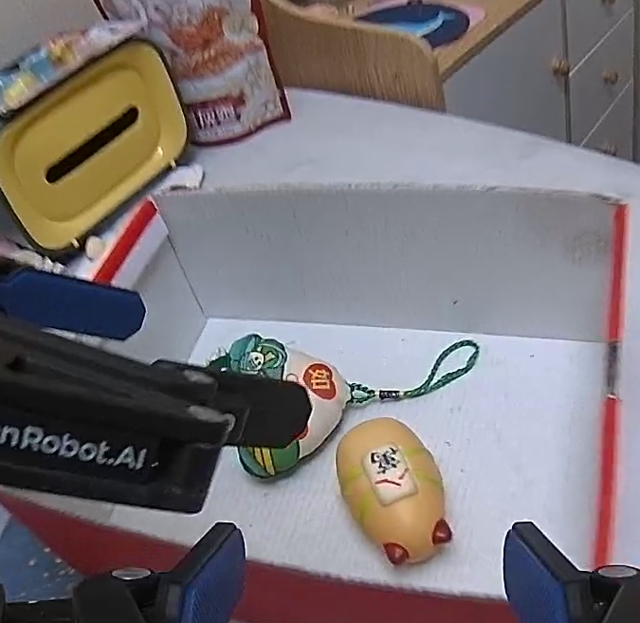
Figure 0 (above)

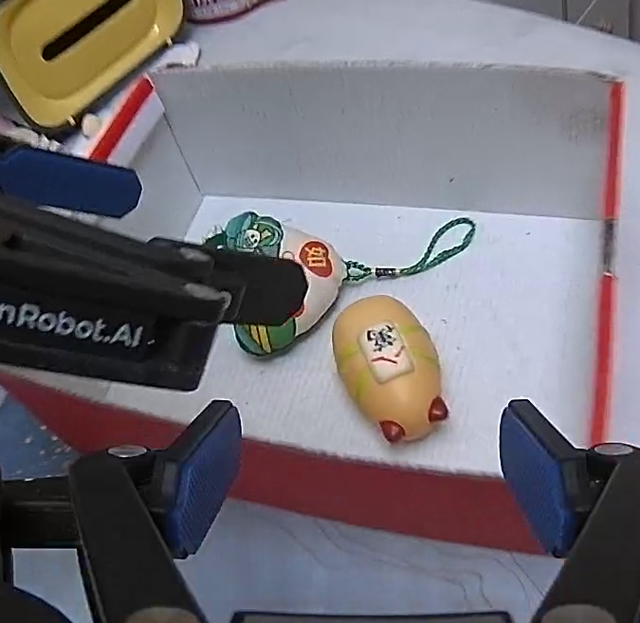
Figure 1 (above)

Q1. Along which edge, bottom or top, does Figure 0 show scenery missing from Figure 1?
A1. top

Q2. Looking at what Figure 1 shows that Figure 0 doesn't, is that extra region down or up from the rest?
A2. down

